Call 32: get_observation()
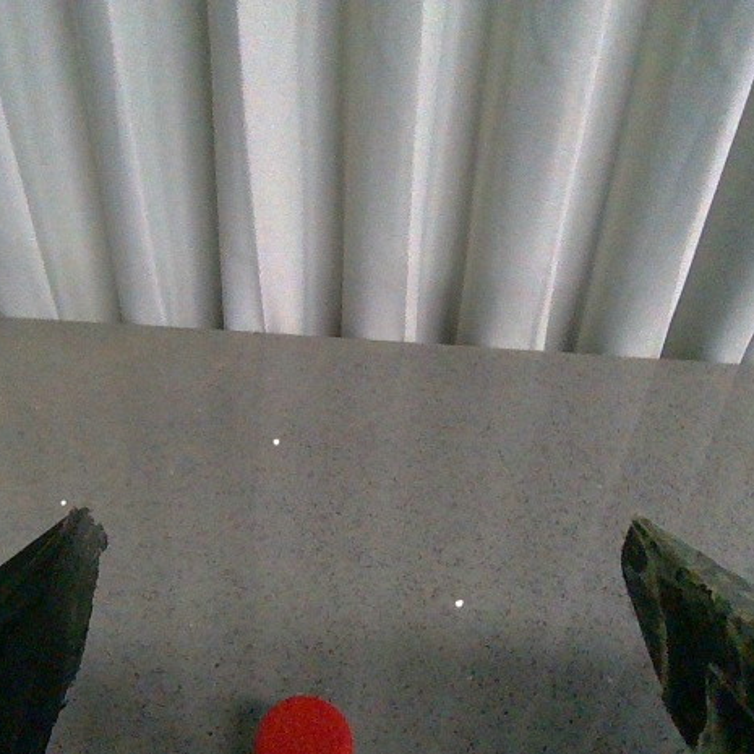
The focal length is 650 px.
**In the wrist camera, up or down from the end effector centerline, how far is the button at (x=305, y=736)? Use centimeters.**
16.7 cm down

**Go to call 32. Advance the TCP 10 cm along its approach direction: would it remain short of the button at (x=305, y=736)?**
no

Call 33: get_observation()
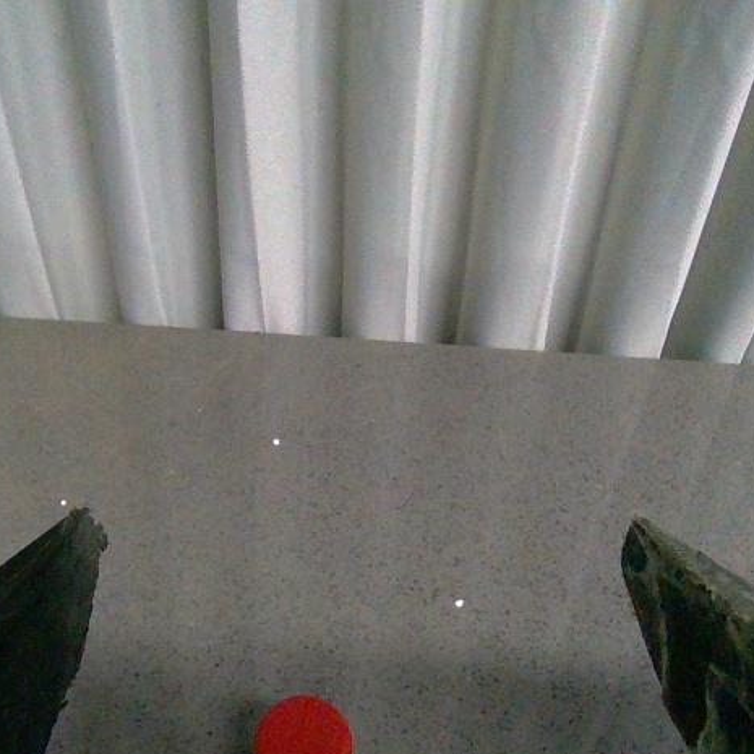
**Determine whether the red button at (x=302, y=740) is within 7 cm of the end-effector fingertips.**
no

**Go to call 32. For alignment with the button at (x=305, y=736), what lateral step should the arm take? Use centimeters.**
0.5 cm left

